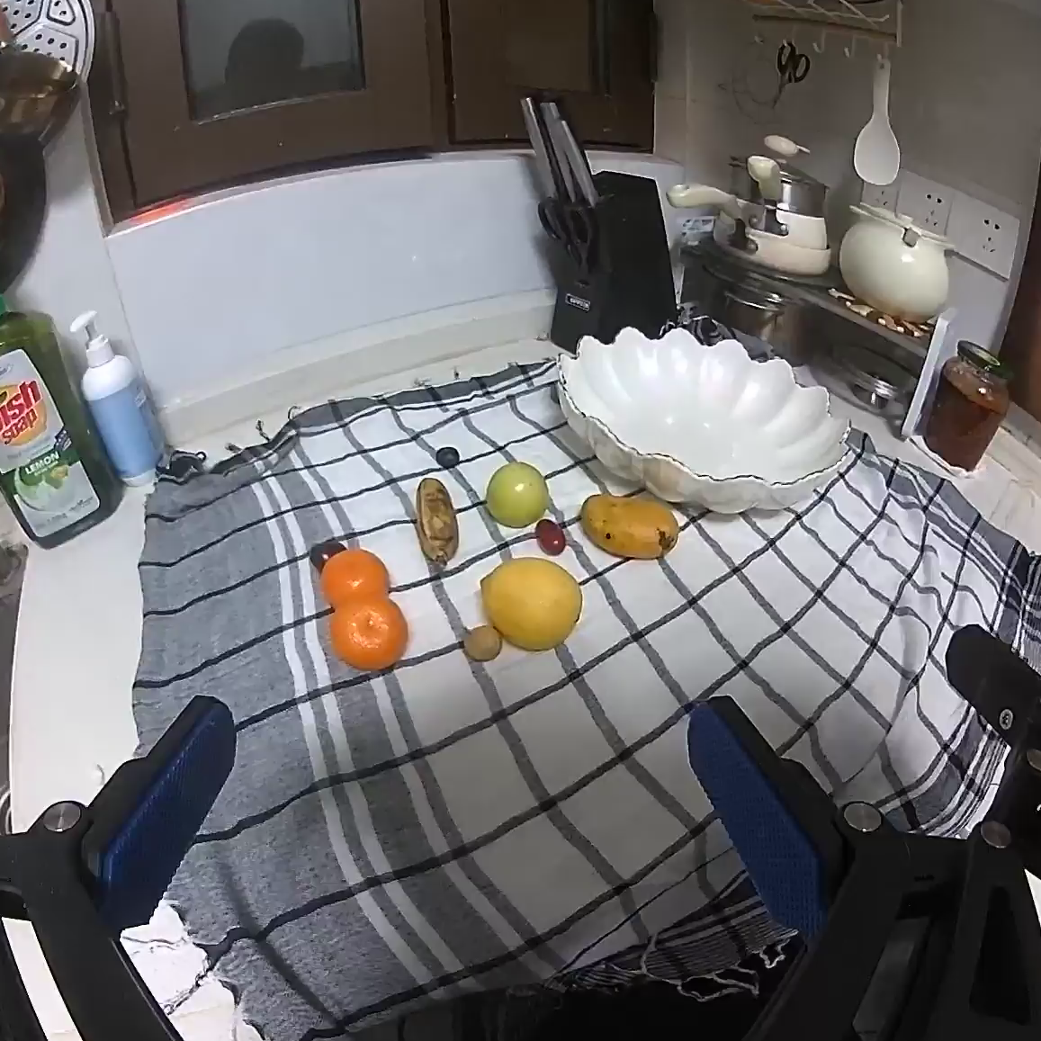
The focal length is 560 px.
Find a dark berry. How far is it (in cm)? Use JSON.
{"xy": [448, 456], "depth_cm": 49.0}
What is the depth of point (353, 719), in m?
0.31
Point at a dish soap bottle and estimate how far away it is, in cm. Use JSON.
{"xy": [26, 435], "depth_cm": 36.9}
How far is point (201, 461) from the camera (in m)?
0.50
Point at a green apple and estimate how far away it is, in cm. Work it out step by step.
Pixel: (518, 493)
Opposite edges: (491, 515), (543, 476)
Size in pixels = √((543 − 491)² + (515 − 476)²) = 65 px
Real size ≈ 4.9 cm
Depth = focal length × real size / size in pixels = 560 × 4.9 / 65 = 42.2 cm
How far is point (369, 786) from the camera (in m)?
0.28
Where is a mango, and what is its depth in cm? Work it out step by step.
Pixel: (628, 524)
Opposite edges: (580, 524), (680, 530)
Size in pixels = √((680 − 580)² + (530 − 524)²) = 100 px
Real size ≈ 7.4 cm
Depth = focal length × real size / size in pixels = 560 × 7.4 / 100 = 41.4 cm
